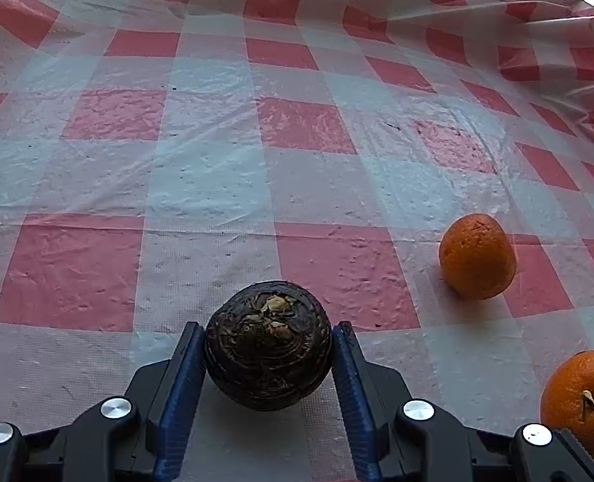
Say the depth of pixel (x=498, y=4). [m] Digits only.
0.423
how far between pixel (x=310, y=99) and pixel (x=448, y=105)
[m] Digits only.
0.137
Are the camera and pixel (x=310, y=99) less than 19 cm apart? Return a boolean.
False
